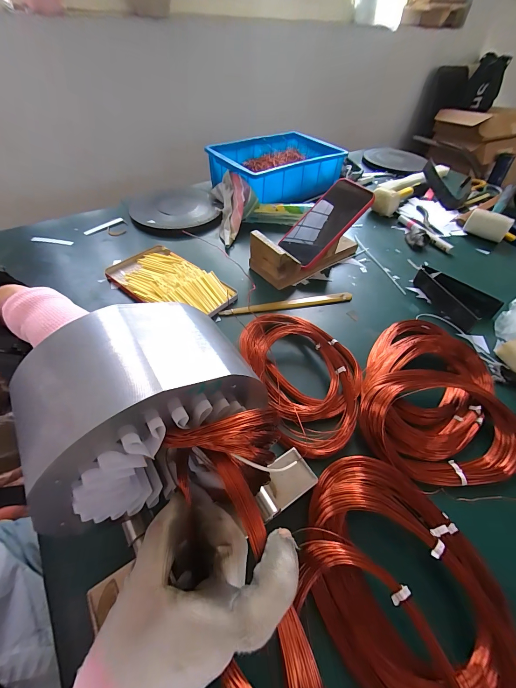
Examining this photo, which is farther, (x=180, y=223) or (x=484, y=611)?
(x=180, y=223)

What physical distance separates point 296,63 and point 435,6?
0.792m

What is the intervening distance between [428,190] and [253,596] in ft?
2.960

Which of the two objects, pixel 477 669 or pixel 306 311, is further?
pixel 306 311

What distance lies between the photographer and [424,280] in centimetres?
50.1

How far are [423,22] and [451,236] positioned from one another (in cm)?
129.3

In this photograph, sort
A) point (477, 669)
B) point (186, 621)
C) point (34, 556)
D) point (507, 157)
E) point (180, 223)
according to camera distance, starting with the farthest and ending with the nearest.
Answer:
point (507, 157) → point (180, 223) → point (34, 556) → point (477, 669) → point (186, 621)

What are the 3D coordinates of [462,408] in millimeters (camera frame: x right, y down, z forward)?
(237, 74, 336)

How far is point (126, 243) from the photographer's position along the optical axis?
0.573 meters

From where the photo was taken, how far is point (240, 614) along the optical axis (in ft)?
0.432

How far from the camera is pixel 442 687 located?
0.640 feet

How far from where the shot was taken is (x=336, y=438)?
1.002ft

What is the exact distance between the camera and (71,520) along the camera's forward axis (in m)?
0.172

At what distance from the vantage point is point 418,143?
55.02 inches

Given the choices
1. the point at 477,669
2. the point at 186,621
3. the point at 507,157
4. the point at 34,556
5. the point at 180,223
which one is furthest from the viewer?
the point at 507,157

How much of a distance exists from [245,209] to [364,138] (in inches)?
41.08

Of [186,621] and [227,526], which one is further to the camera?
[227,526]

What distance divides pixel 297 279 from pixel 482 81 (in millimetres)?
1562

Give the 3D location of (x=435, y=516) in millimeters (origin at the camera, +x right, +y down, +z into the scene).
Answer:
(156, 152, 256)

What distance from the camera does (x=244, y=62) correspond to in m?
0.923

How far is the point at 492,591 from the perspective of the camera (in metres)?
0.222

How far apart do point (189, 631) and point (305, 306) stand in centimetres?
39.1

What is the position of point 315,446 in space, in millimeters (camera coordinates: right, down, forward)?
(61, 108, 305)
